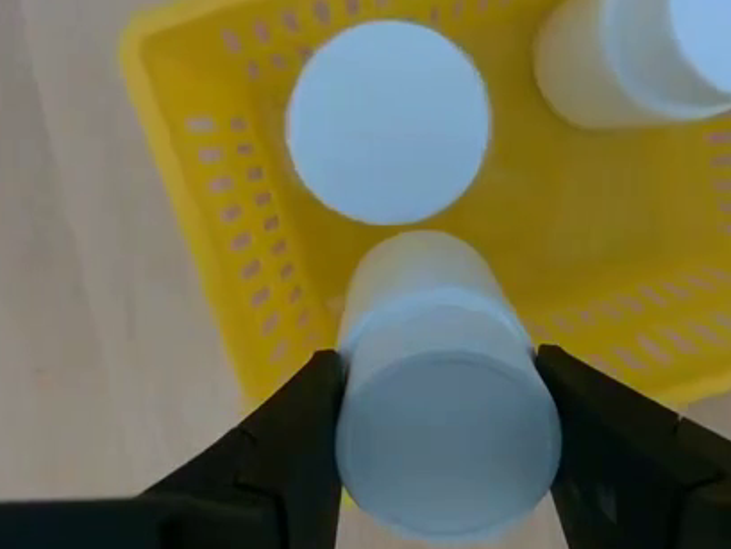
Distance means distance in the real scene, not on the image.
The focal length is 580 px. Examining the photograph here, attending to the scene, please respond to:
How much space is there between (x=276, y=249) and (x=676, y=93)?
0.100m

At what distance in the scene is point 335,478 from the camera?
0.087 metres

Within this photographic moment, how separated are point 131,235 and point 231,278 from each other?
67 millimetres

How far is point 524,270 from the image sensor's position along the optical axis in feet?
0.594

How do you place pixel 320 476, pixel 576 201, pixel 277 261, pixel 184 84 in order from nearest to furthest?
pixel 320 476, pixel 184 84, pixel 277 261, pixel 576 201

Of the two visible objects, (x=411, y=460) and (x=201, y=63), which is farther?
(x=201, y=63)

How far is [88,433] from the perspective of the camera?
0.191 m

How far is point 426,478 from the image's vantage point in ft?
0.278

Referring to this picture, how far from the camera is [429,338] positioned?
0.277 ft

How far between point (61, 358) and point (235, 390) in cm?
5.5

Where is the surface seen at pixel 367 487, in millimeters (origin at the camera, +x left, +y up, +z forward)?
(0, -31, 85)

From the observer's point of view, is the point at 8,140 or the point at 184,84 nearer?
the point at 184,84

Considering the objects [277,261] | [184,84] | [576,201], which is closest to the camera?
[184,84]

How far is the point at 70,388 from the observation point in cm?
18.7

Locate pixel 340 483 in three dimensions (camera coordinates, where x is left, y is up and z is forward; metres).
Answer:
(0.004, -0.032, 0.089)

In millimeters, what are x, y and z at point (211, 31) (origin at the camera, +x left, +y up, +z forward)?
(32, 51, 120)

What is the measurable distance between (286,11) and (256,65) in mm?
24

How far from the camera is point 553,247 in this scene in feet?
0.589

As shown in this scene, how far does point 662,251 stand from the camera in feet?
0.591

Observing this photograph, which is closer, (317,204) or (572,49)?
(572,49)

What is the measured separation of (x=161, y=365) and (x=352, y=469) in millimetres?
120

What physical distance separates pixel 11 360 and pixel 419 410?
0.518ft

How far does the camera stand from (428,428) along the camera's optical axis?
3.27 inches
